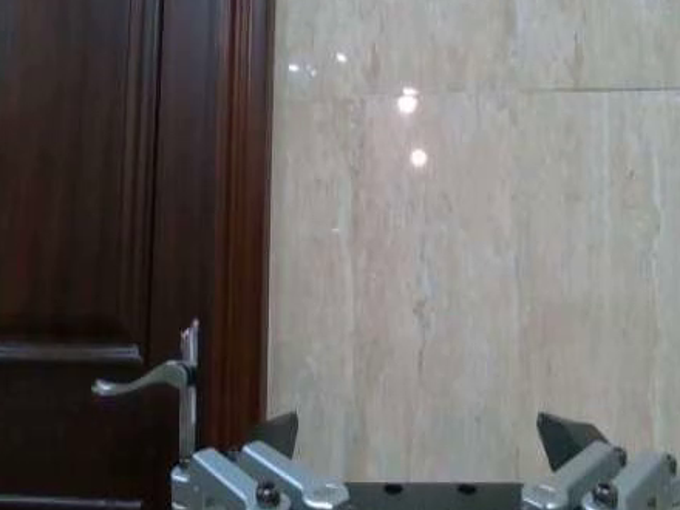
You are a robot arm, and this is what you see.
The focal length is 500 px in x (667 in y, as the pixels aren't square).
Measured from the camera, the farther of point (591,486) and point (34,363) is point (34,363).
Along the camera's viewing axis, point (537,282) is 45.2 cm out.
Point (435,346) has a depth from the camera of 46.6 cm.
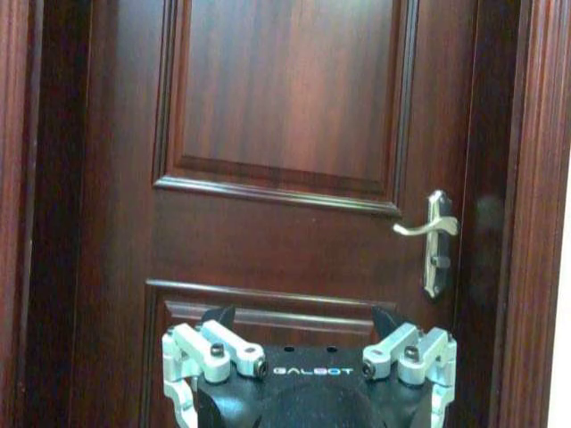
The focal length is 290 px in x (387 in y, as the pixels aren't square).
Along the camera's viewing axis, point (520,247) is 41.8 cm out.
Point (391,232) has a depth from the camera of 51.6 cm.
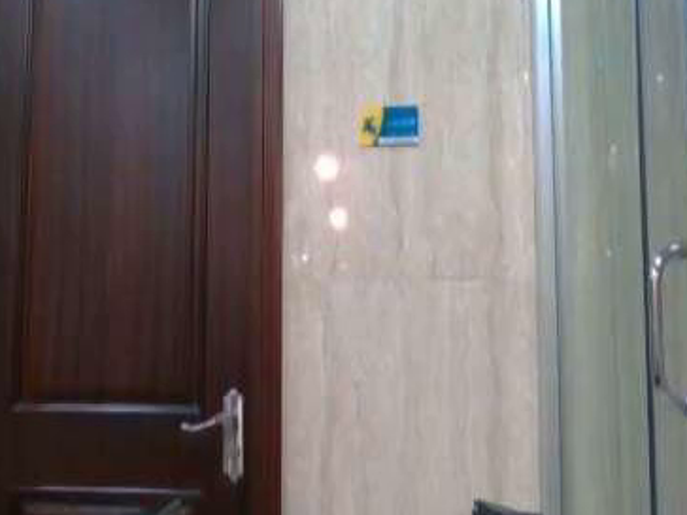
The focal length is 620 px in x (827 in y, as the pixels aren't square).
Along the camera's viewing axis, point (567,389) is 116.1 cm out.
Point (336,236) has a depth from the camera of 123.7 cm.
